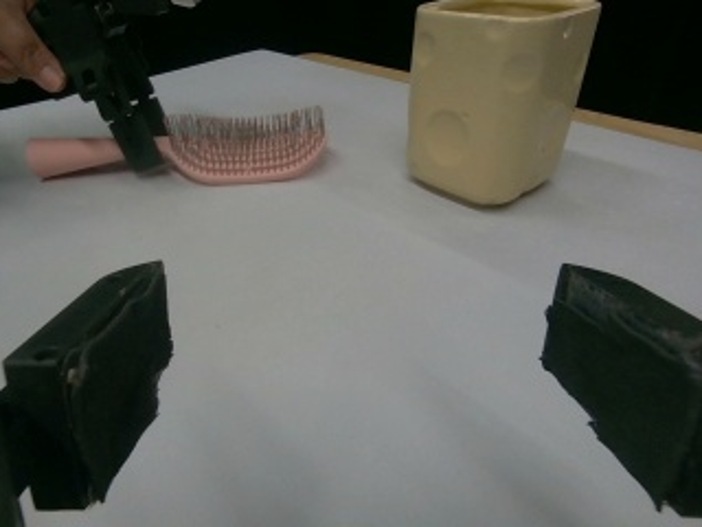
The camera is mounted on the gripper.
[INFO] the surface at (x=286, y=80) camera range: 55.1 centimeters
[INFO] camera depth of the surface at (x=248, y=264): 26.0 centimeters
[INFO] the surface at (x=253, y=385) depth from viewpoint: 19.4 centimeters
[INFO] the surface at (x=479, y=319) camera distance: 22.7 centimeters
[INFO] direct distance the surface at (x=286, y=80)–the surface at (x=279, y=442): 47.3 centimeters
